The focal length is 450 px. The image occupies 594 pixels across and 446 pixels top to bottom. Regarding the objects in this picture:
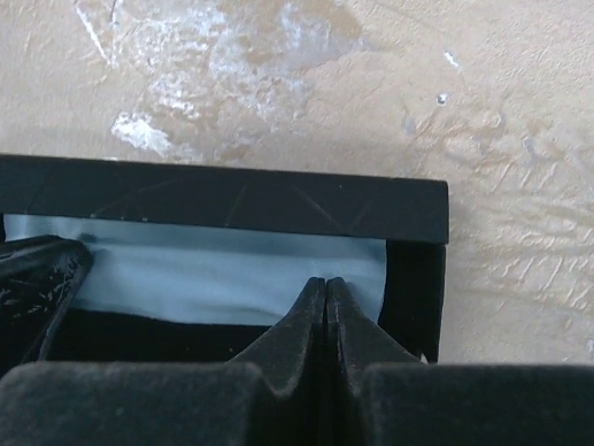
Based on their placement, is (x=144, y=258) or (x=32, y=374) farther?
(x=144, y=258)

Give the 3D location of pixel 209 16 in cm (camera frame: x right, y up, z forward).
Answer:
(-2.9, 7.0, 15.7)

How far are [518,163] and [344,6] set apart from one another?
78mm

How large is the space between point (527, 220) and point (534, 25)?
2.50 inches

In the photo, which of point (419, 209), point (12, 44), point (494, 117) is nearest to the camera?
point (419, 209)

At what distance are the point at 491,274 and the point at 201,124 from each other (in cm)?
11.1

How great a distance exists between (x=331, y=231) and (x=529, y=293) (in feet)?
0.246

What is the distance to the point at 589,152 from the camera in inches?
5.60

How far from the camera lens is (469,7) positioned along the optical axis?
5.75 inches

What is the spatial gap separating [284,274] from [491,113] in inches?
3.44

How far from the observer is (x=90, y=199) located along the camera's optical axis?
5.24 inches

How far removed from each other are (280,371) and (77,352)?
11.7 centimetres

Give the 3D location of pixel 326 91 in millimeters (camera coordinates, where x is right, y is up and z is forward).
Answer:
(10, 44, 153)

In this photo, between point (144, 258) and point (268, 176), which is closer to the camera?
point (268, 176)

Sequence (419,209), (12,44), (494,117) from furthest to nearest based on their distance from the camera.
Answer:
(12,44) > (494,117) > (419,209)

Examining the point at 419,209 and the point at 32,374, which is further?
the point at 419,209

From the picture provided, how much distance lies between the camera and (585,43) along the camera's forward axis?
0.141m

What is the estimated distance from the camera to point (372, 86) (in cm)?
15.1

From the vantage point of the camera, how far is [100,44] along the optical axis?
0.534 ft

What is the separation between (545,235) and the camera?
0.475 ft

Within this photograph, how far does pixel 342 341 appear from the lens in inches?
3.52

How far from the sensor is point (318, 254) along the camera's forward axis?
15.2 cm

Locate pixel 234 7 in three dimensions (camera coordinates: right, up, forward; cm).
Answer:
(-2.1, 7.3, 15.6)
